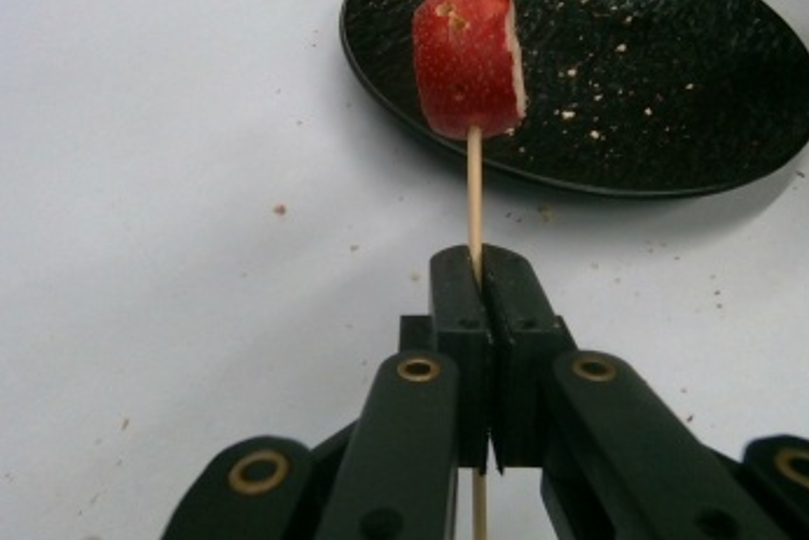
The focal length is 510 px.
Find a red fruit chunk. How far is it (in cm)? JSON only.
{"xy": [466, 50], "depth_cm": 9.5}
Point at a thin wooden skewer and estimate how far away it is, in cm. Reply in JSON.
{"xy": [473, 136], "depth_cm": 10.5}
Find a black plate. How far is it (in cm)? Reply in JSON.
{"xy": [674, 80], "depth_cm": 22.7}
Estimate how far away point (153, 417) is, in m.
0.139
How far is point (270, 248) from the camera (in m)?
0.174
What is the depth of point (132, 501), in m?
0.126
